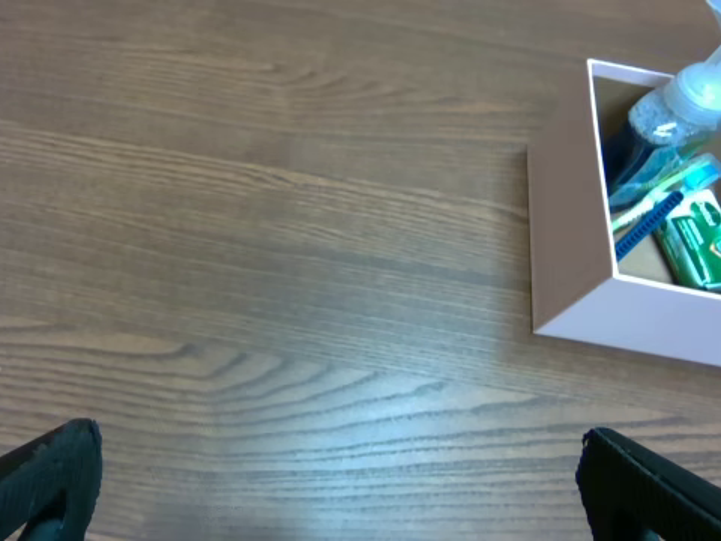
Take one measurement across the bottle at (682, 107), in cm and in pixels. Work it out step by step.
Real size ≈ 5.1 cm
Endpoints: (658, 87), (714, 134)
Size in the image = √((714 - 658)² + (134 - 87)²) = 73 px
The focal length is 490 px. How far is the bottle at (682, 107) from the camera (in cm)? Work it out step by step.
Depth = focal length · real size / size in the image = 490 · 5.1 / 73 = 34.2 cm
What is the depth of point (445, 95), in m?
0.471
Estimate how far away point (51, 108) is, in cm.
41.1
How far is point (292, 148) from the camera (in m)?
0.421
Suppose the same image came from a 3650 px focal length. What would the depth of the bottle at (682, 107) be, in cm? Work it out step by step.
Depth = focal length · real size / size in the image = 3650 · 5.1 / 73 = 255.0 cm
